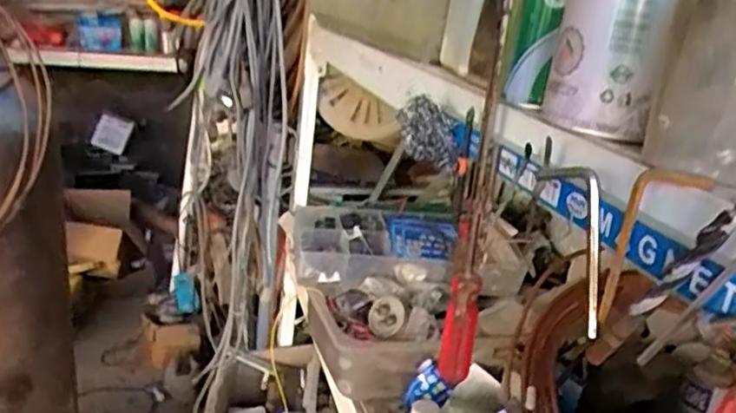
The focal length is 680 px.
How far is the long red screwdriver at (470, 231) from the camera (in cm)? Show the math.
Edge pixels: (497, 38), (456, 385)
Actual size across the line of sight ≈ 24.8 cm
Apparent size = √((497 - 456)² + (385 - 38)²) = 349 px
Depth = focal length · actual size / apparent size = 680 · 24.8 / 349 = 48.3 cm
